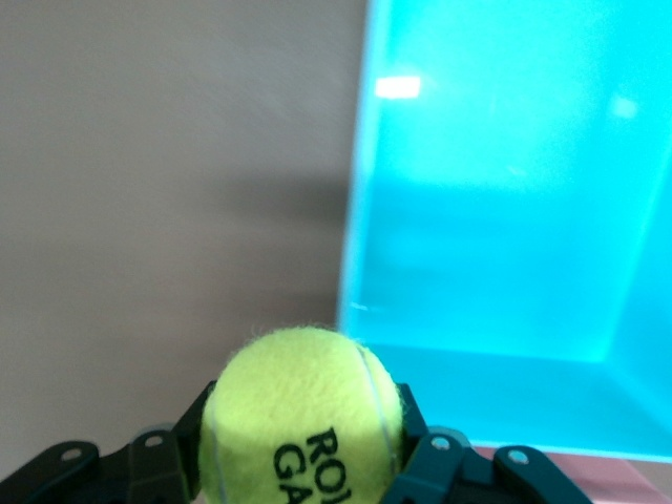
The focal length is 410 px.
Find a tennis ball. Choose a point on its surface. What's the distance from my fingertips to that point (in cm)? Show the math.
Where the fingertips would meet: pixel (311, 401), depth ≈ 16.4 cm
Tennis ball: pixel (301, 424), depth ≈ 10.4 cm
Ahead = object depth − fingertip depth = 10.4 − 16.4 = -6.0 cm
Right of the fingertips ≈ 0.1 cm
Down from the fingertips ≈ -1.6 cm
Total distance = √(ahead² + right² + down²) = √((-6.0)² + 0.1² + (-1.6)²) = 6.2 cm
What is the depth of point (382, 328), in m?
0.335
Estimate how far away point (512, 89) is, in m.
0.285
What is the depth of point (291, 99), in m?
0.285
